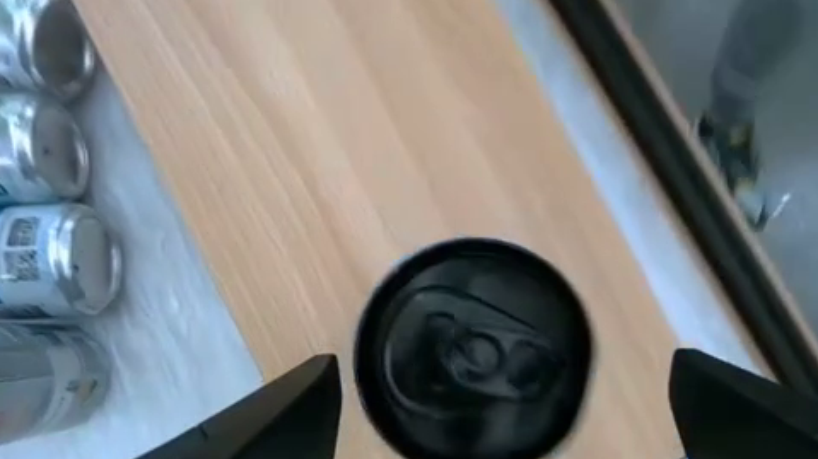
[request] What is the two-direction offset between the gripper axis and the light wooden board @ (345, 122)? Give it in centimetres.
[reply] To center the light wooden board @ (345, 122) on the tool axis, the gripper moves 6.6 centimetres left and 3.7 centimetres up.
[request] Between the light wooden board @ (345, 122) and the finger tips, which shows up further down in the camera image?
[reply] In the camera image, the finger tips appear further down.
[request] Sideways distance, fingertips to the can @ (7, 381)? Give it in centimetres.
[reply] The left/right displacement of the can @ (7, 381) relative to the tool tip is 19.6 centimetres left.
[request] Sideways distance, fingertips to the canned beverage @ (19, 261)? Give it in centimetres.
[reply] The left/right displacement of the canned beverage @ (19, 261) relative to the tool tip is 21.1 centimetres left.
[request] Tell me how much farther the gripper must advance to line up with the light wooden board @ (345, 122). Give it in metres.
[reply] For the fingertips to be even with the light wooden board @ (345, 122), the arm must advance 0.201 metres.
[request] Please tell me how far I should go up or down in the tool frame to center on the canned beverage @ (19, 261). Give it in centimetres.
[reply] In the tool frame, the vertical correction needed to align with the canned beverage @ (19, 261) is 2.1 centimetres down.
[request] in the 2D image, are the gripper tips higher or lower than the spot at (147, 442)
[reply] The gripper tips are higher in the 2D image.
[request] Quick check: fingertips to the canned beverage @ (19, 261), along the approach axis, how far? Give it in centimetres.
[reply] The axial distance from the jaws to the canned beverage @ (19, 261) is 14.6 centimetres.
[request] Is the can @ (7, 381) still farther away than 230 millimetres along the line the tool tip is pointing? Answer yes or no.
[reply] no
